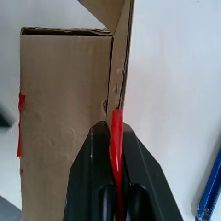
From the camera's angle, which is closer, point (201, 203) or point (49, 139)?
point (49, 139)

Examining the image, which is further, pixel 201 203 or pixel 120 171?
pixel 201 203

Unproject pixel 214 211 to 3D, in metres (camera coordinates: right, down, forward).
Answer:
(0.114, 0.112, 0.208)

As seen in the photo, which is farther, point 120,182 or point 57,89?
point 57,89

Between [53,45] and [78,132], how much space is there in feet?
0.176

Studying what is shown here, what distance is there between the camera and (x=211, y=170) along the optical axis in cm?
20.1

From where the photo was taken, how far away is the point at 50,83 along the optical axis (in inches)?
4.30

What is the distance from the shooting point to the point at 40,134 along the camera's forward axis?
0.117m

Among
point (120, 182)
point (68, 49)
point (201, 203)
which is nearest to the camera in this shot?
point (120, 182)

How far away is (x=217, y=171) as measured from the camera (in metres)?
0.195

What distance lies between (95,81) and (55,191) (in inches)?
3.13

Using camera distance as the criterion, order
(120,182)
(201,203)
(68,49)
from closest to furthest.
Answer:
1. (120,182)
2. (68,49)
3. (201,203)

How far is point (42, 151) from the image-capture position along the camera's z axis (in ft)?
0.390

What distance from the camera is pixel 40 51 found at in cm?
10.6

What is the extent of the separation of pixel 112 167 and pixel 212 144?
0.176m

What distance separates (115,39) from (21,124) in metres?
0.083

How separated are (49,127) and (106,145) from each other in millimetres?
59

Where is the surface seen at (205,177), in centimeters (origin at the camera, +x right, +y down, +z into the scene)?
(10.3, 7.2, 20.4)

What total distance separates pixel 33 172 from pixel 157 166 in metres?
0.094

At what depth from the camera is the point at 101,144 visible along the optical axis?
0.070 m

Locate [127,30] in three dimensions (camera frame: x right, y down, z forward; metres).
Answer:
(0.006, -0.029, 0.065)

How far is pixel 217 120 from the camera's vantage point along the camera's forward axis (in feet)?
0.651

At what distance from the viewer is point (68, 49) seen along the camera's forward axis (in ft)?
0.339
